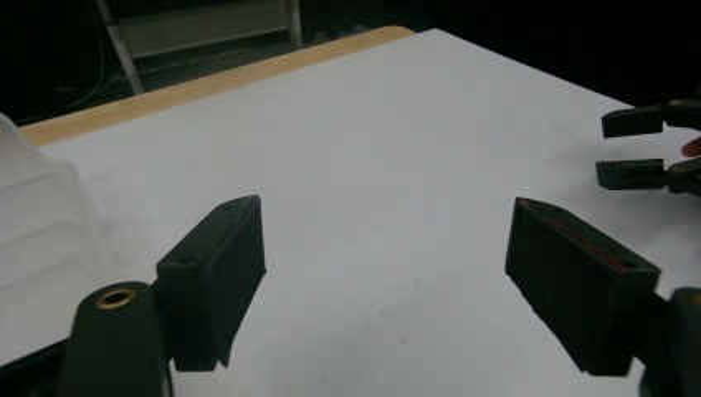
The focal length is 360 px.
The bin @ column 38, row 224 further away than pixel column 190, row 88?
no
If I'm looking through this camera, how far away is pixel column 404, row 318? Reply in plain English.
22.4 cm from the camera.
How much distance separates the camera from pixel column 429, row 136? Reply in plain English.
About 36.2 cm from the camera.
